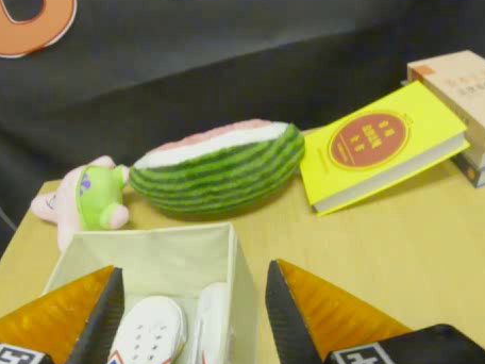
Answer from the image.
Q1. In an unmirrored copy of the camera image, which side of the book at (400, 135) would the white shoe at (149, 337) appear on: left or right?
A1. left

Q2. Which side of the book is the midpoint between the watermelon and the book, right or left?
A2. left

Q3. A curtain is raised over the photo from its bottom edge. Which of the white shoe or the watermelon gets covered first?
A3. the white shoe

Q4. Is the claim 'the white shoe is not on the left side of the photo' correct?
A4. no

